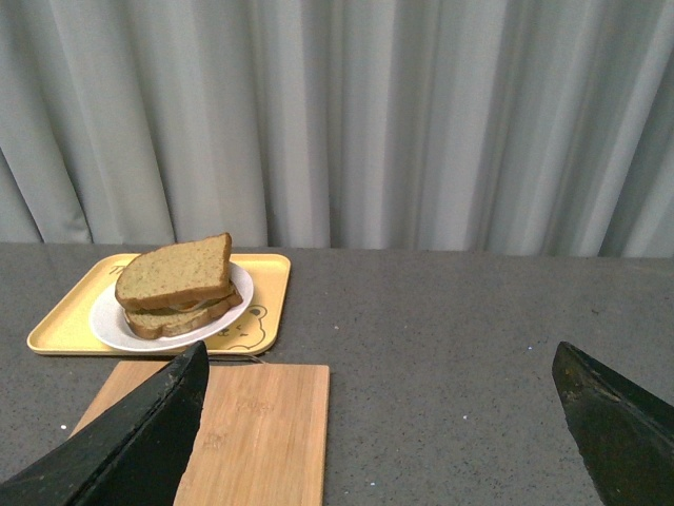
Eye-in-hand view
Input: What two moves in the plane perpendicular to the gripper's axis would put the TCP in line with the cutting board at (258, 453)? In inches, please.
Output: Move 3.1 in left and 10.5 in down.
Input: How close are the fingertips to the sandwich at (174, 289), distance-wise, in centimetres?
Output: roughly 43.7 cm
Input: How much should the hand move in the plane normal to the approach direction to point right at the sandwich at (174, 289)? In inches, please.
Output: The gripper should go 7.9 in left and 8.1 in down.
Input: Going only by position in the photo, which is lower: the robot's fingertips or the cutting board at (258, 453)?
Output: The cutting board at (258, 453) is lower in the photo.
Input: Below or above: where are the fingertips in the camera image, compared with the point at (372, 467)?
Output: In the camera image, the fingertips are above the point at (372, 467).
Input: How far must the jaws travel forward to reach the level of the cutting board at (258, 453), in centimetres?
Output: Approx. 15.7 cm.
